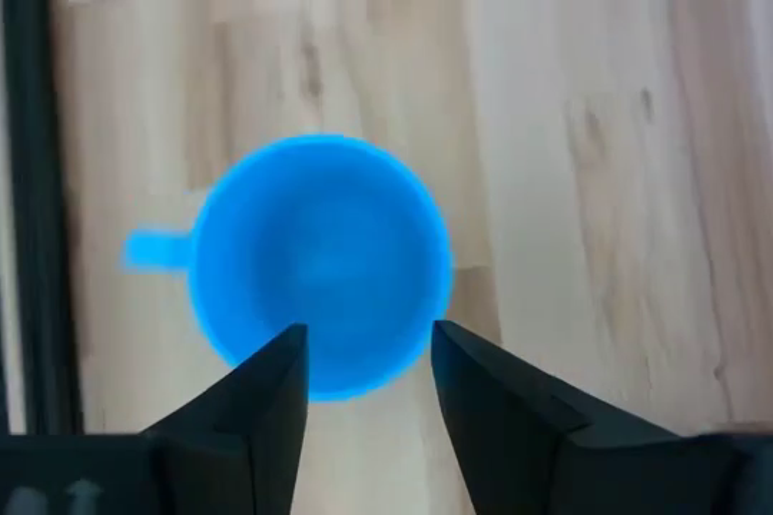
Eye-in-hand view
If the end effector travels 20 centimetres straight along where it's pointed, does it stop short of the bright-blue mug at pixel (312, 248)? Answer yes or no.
No
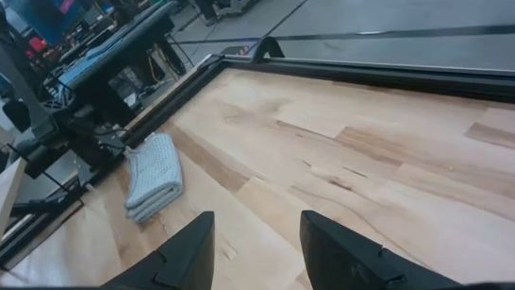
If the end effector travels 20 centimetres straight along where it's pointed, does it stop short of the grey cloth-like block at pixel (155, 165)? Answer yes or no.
Yes
